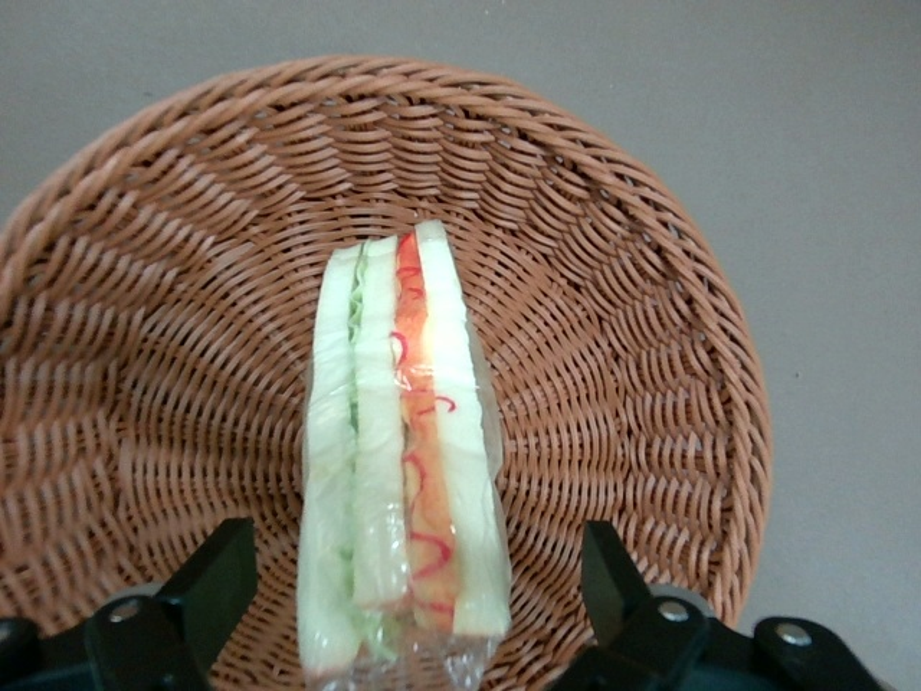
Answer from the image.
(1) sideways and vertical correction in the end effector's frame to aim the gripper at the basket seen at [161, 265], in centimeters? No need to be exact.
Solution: Left by 11 cm, then up by 8 cm.
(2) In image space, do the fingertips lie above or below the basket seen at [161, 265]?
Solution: Below.
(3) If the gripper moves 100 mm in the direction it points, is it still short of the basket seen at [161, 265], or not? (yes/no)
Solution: No.
